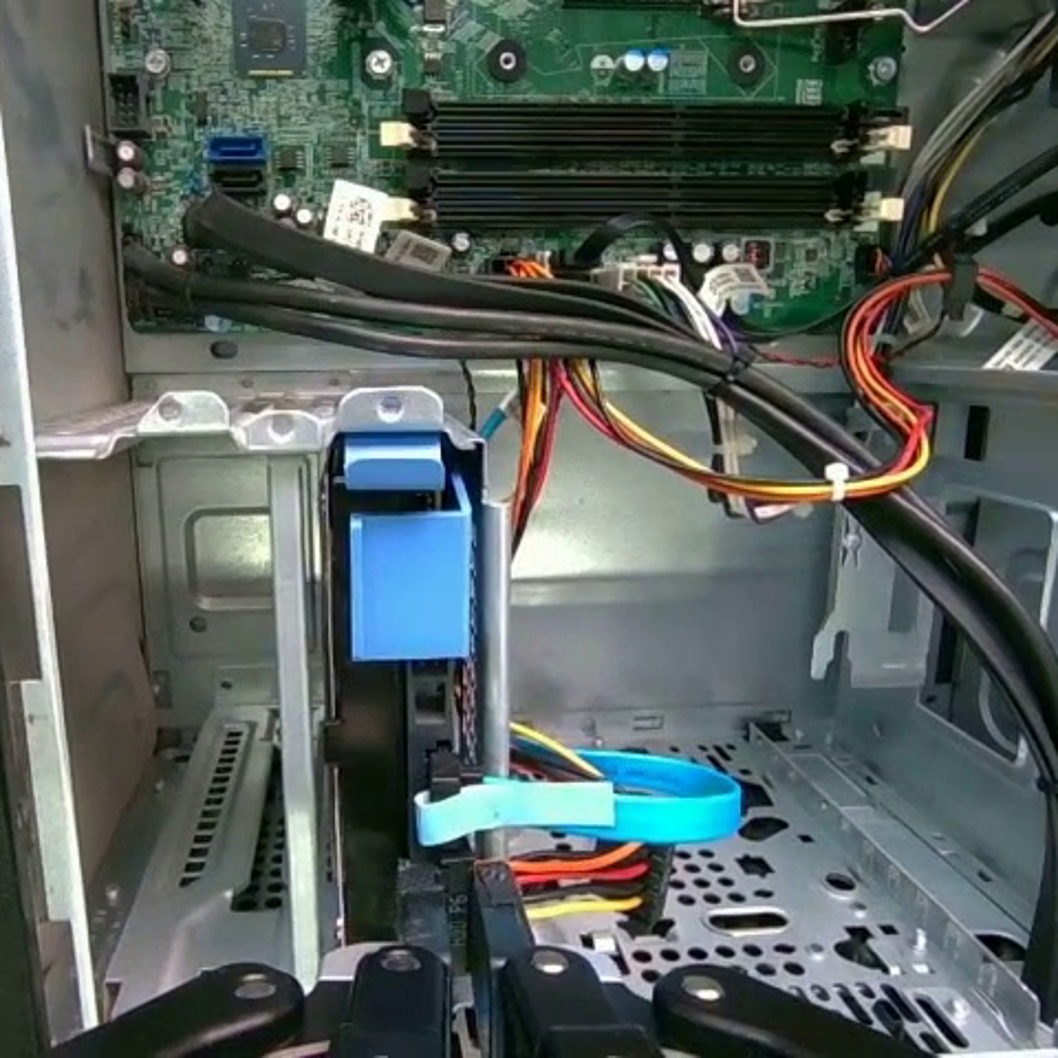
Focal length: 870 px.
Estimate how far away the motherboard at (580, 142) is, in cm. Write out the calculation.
True span ≈ 23.5 cm
Edge pixels: (109, 86), (882, 179)
Span in the image = √((882 - 109)² + (179 - 86)²) = 779 px
Distance from the camera = focal length · true span / span in the image = 870 · 23.5 / 779 = 26.2 cm
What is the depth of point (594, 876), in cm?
16.9
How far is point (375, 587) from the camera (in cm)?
15.2
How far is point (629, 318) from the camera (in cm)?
22.4
